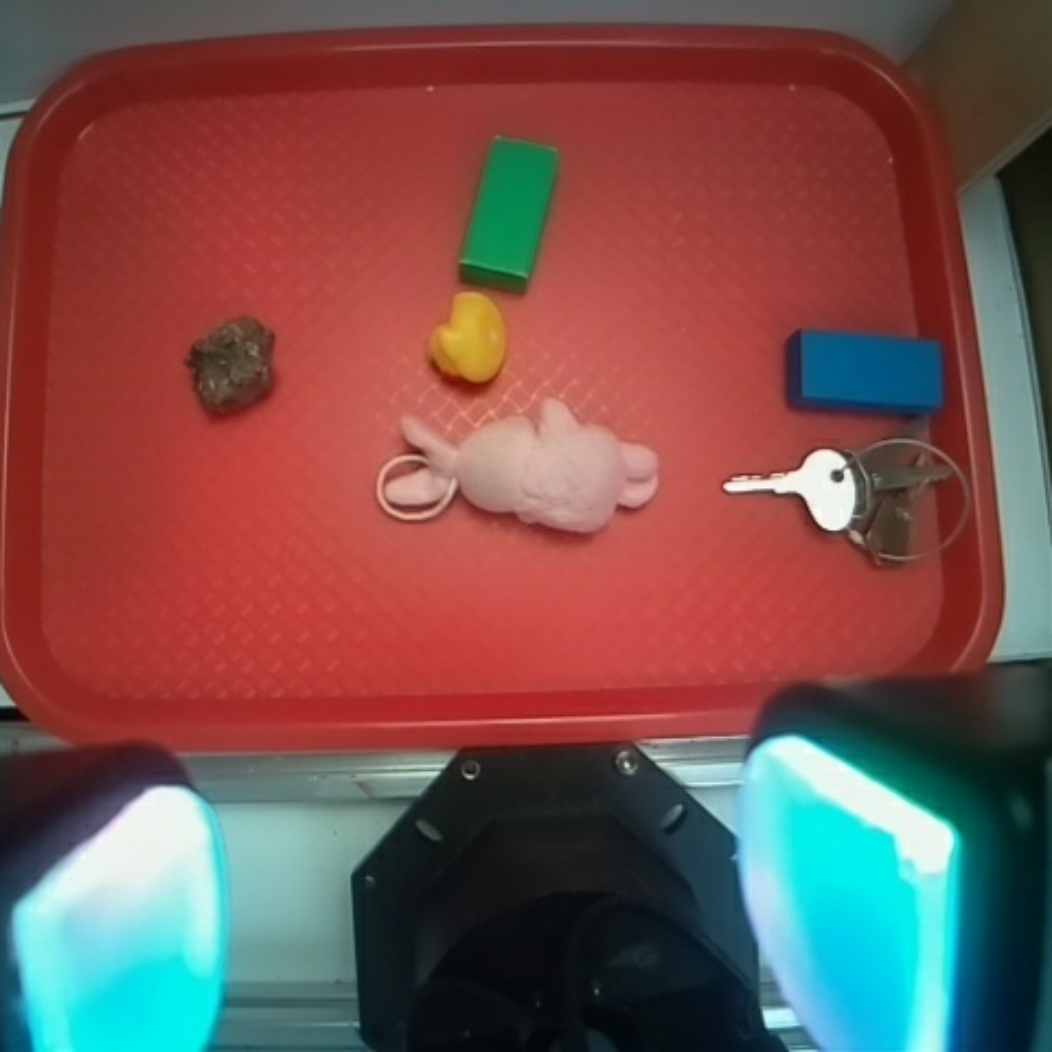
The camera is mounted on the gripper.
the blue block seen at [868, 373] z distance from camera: 29.3 cm.
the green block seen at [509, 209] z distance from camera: 30.5 cm.
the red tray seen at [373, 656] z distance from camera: 29.4 cm.
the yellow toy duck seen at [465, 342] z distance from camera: 29.2 cm.
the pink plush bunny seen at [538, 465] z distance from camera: 28.1 cm.
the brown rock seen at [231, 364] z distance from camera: 29.4 cm.
